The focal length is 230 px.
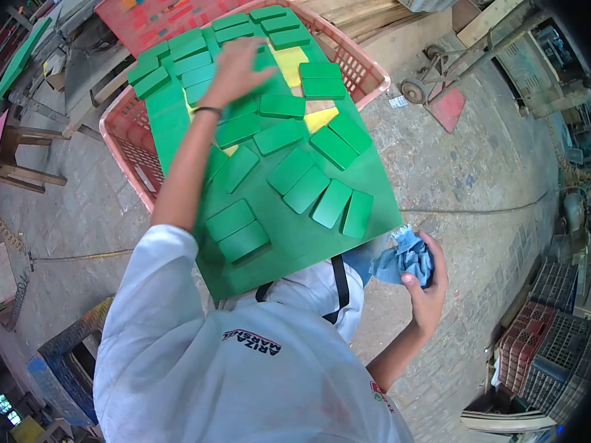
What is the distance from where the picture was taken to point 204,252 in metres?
0.39

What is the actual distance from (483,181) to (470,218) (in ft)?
0.80

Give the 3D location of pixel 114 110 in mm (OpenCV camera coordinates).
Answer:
(-427, -273, 365)

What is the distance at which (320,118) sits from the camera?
404 mm

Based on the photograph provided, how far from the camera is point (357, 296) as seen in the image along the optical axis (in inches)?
18.05

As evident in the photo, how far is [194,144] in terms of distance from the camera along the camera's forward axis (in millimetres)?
273

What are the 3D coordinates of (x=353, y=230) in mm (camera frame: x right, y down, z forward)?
(104, 16, 396)

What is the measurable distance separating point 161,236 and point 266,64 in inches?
15.23

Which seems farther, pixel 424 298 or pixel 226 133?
pixel 226 133

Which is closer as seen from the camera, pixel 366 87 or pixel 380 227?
pixel 380 227

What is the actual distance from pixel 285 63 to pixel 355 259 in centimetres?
45.4

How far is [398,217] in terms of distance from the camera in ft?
1.40

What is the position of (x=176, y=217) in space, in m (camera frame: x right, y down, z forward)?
(-0.158, -0.006, 0.274)

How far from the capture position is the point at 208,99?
0.28 meters

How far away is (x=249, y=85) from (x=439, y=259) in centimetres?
36.1

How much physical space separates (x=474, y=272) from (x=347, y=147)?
104.7 centimetres

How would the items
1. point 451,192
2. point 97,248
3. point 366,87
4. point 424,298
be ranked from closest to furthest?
point 424,298
point 366,87
point 97,248
point 451,192

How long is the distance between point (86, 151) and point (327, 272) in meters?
1.16

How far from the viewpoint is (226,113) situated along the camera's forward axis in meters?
0.36

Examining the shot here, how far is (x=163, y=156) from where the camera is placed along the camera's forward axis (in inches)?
14.79

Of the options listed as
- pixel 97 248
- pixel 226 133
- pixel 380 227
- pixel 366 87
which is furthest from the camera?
pixel 97 248

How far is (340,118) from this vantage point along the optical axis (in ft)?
1.29
